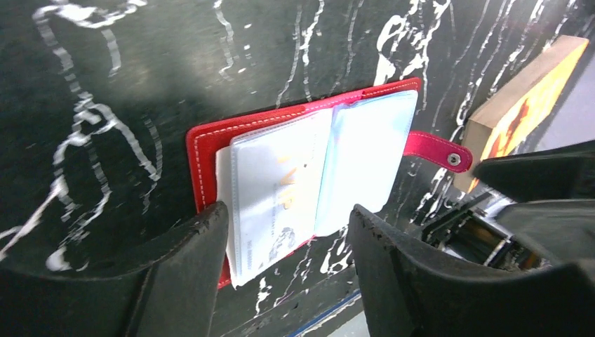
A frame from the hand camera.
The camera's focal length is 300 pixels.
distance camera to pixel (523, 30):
0.267 m.
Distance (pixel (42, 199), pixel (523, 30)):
0.361 m.
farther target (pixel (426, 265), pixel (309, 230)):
Pixel (309, 230).
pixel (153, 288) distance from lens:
0.072 m.
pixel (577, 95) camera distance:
0.515 m.
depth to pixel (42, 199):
0.102 m.
